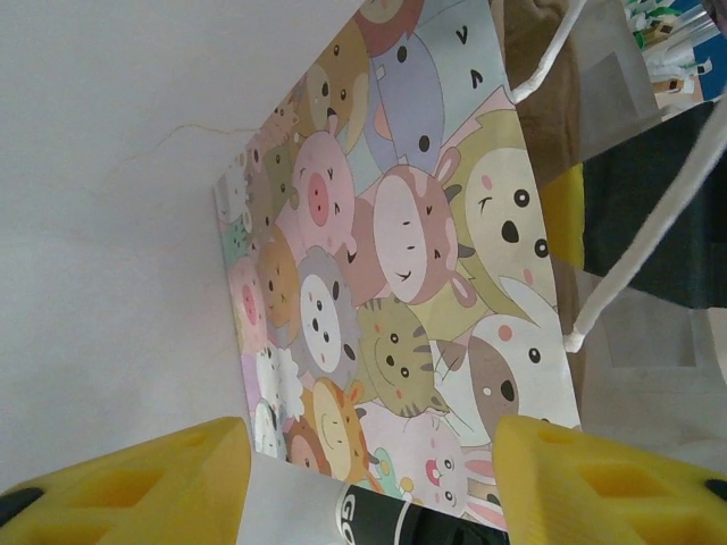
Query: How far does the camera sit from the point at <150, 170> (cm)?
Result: 33.3
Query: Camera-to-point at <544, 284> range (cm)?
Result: 12.7
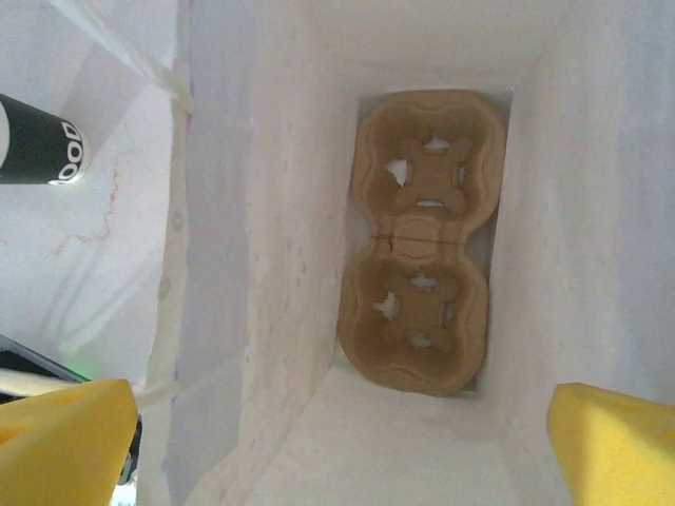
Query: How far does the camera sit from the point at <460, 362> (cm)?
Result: 28.5
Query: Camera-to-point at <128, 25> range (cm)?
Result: 39.9
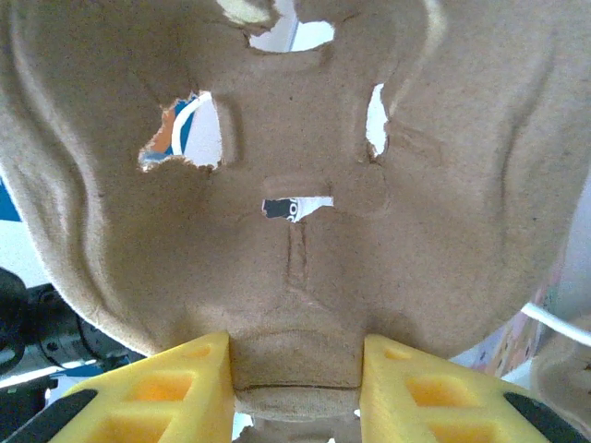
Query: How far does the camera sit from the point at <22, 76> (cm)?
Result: 6.2
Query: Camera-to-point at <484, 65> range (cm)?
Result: 6.6
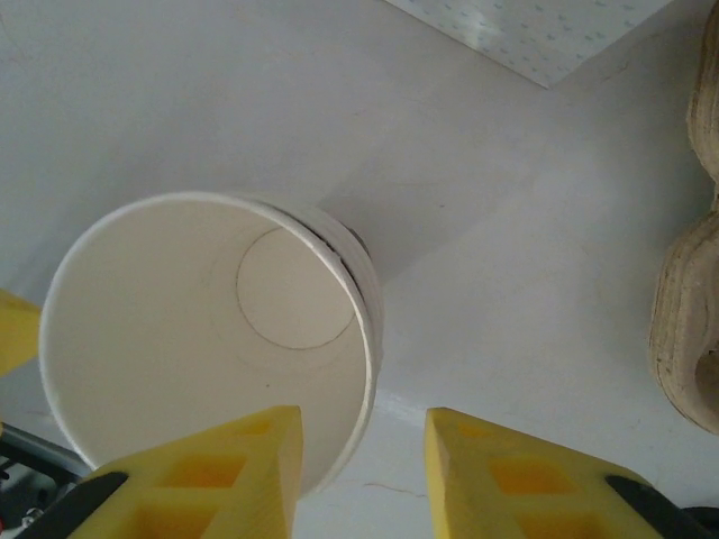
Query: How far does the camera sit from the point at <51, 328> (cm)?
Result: 12.7
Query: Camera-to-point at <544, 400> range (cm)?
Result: 26.3
